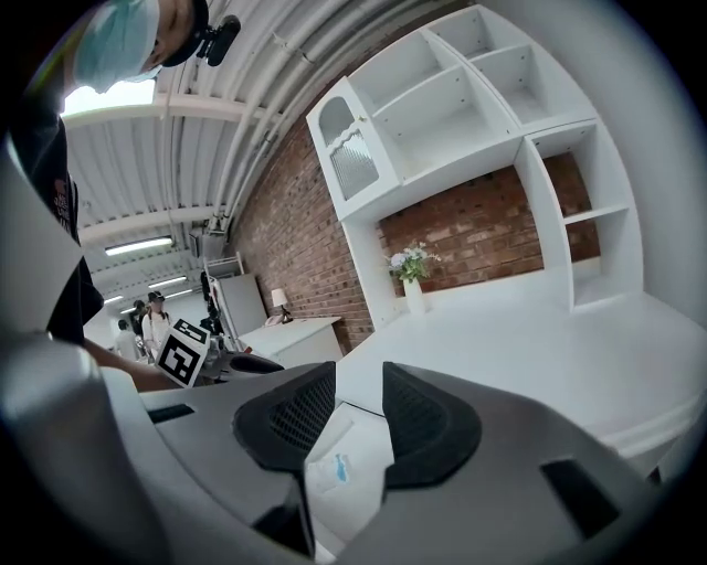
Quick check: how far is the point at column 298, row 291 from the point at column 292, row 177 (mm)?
1128 mm
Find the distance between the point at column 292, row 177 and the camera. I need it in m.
1.34 m
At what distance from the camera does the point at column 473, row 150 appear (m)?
0.34 m
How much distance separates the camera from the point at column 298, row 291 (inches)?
66 in
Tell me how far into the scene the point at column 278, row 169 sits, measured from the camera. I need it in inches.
57 in
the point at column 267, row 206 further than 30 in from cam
Yes
